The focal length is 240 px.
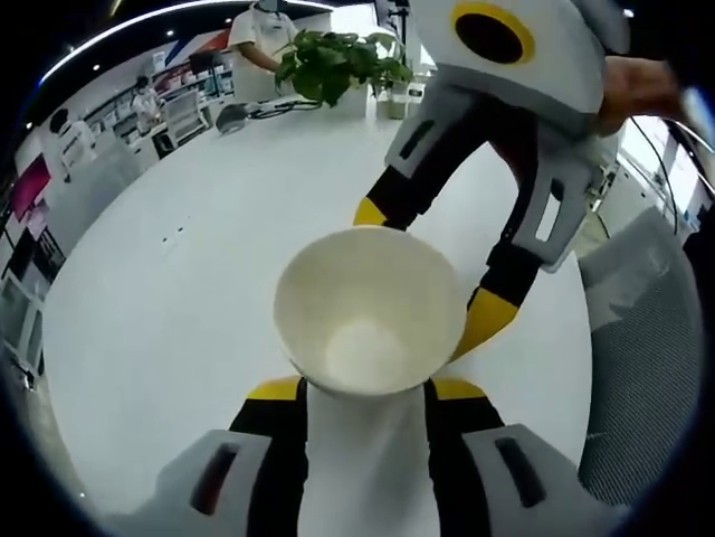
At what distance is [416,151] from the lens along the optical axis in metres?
0.107

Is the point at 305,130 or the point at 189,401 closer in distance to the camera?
the point at 189,401

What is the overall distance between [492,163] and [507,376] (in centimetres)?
44.1

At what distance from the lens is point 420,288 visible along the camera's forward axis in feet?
0.312

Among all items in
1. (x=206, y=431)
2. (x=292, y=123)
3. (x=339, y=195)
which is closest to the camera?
(x=206, y=431)

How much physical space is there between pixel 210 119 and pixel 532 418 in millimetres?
3349

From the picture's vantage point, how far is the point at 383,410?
160mm

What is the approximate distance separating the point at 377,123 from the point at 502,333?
1.957 feet

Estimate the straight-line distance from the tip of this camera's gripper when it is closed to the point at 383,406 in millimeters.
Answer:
70

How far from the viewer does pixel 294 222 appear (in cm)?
29.5

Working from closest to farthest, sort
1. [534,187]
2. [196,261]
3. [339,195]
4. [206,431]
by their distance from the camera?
[534,187]
[206,431]
[196,261]
[339,195]

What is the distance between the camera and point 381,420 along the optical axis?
155 millimetres

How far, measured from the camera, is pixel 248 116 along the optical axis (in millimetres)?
705

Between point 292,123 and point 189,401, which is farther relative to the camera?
point 292,123

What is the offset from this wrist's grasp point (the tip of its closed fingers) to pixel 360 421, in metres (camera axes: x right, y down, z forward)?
(0.000, 0.066, 0.031)

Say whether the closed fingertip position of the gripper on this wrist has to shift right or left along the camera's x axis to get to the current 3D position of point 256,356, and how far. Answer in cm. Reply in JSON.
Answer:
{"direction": "left", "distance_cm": 9.3}

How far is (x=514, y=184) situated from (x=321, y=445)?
19.91 inches

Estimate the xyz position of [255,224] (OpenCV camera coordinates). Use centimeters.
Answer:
(-14.7, -6.1, 29.5)

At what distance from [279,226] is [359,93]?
20.87 inches

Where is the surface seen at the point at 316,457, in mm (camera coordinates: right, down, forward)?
(-35, 143, 136)

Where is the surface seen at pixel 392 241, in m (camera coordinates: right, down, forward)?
(0.012, -0.012, 0.098)

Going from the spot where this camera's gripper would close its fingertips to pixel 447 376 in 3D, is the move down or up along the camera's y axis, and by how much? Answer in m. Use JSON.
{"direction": "down", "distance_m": 0.040}

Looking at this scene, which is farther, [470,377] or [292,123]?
[292,123]

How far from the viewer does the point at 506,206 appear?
0.325 m

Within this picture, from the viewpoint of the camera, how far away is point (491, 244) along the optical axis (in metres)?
0.270

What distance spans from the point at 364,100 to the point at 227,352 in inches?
28.24

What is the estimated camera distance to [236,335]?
198 millimetres
